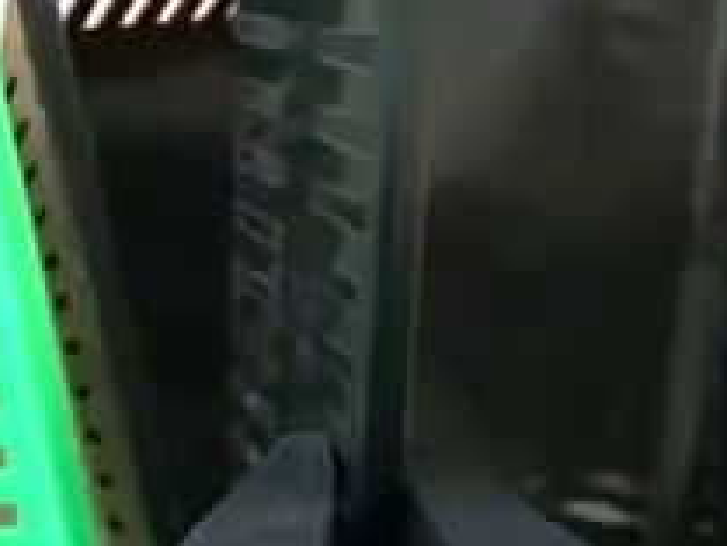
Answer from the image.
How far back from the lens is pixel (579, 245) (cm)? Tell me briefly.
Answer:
The range from the camera to pixel (579, 245) is 17.9 cm.
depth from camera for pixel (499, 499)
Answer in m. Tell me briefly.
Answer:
Along the camera's viewing axis, pixel (499, 499) is 0.090 m out.
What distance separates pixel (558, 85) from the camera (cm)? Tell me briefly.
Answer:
The camera is separated from pixel (558, 85) by 17.1 cm.
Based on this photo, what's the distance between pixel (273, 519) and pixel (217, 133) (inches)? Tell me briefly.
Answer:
Between pixel (273, 519) and pixel (217, 133), the distance is 5.6 in.
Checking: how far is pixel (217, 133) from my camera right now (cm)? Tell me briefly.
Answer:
Along the camera's viewing axis, pixel (217, 133) is 21.5 cm out.
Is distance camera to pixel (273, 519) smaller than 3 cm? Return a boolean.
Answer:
false
